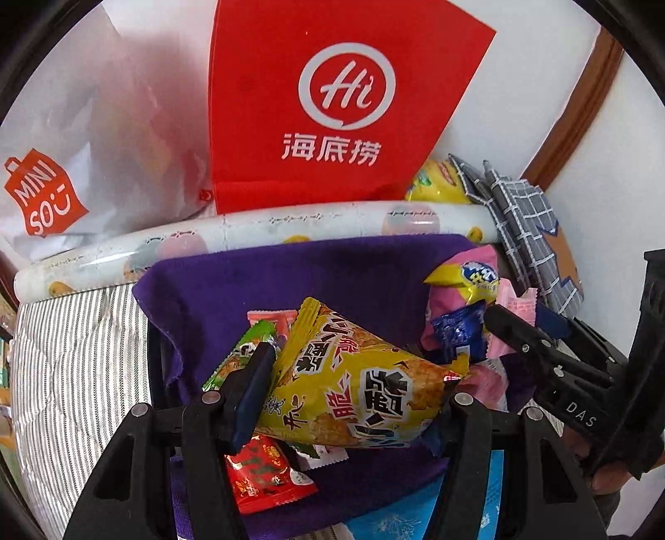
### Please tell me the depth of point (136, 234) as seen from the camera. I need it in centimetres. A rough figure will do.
approximately 16 cm

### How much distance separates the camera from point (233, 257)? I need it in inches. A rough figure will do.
approximately 8 in

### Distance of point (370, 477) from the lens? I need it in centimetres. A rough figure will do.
approximately 14 cm

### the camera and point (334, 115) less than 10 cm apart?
nope

